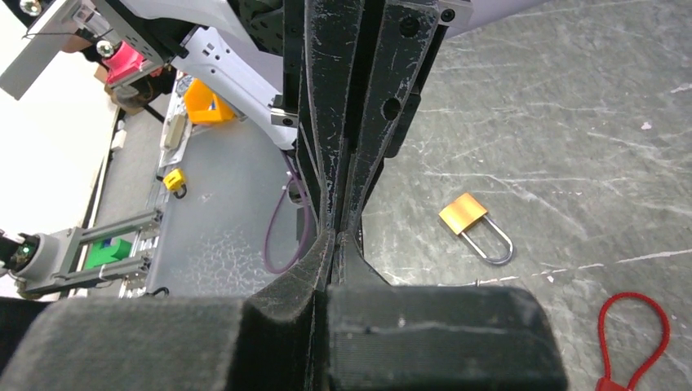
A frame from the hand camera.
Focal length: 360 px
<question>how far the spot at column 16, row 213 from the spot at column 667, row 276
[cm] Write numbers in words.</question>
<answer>two hundred eighty-five centimetres</answer>
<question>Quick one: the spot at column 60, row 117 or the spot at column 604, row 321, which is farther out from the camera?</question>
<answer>the spot at column 60, row 117</answer>
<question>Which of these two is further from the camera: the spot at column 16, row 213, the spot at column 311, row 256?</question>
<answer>the spot at column 16, row 213</answer>
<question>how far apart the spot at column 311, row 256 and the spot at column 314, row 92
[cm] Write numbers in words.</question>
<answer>seven centimetres</answer>
